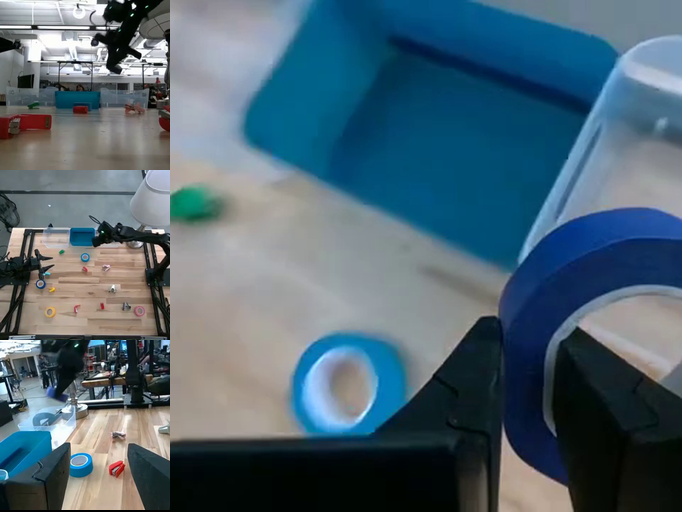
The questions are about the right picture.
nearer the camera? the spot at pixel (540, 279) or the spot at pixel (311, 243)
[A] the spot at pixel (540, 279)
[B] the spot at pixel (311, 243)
[A] the spot at pixel (540, 279)
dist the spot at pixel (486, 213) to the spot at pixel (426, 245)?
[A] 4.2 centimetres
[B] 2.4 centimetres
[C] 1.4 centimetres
[A] 4.2 centimetres
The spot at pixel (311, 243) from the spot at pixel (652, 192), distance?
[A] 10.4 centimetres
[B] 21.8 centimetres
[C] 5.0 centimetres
[B] 21.8 centimetres
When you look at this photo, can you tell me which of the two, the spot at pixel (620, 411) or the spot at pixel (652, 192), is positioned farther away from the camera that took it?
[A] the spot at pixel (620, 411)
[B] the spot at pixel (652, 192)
[B] the spot at pixel (652, 192)
